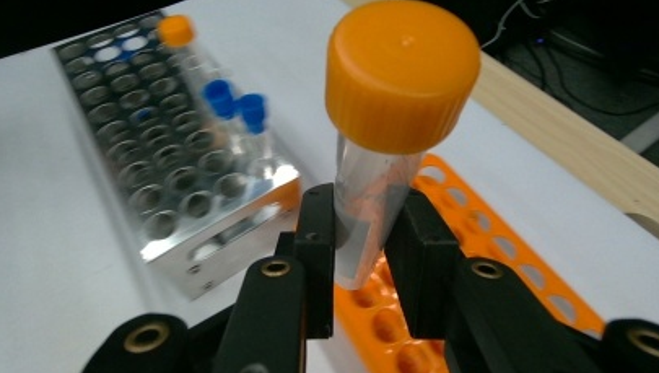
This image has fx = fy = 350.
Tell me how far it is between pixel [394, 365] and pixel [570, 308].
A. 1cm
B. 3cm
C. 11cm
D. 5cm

C.

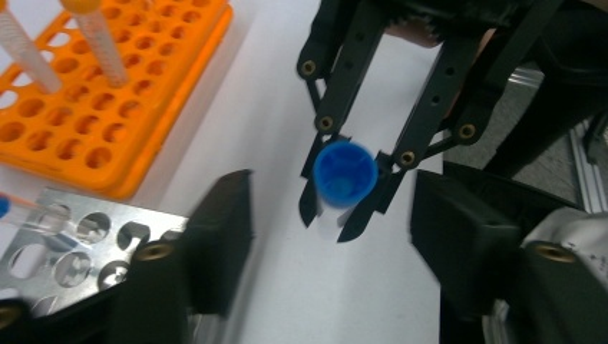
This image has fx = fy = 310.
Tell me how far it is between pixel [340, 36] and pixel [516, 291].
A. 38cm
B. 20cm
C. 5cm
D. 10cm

D.

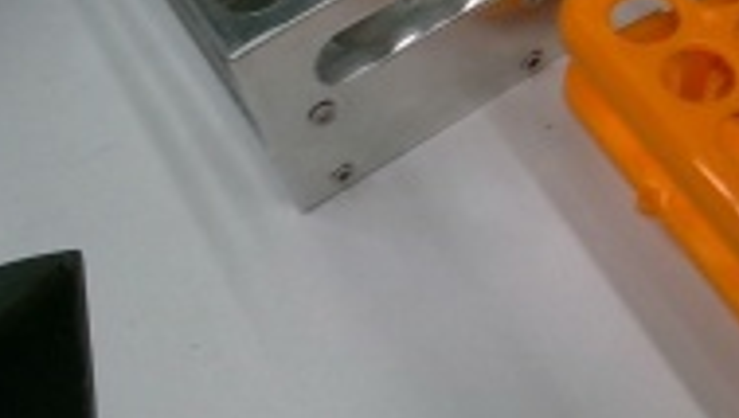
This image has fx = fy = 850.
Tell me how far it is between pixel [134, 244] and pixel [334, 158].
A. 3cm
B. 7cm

B.

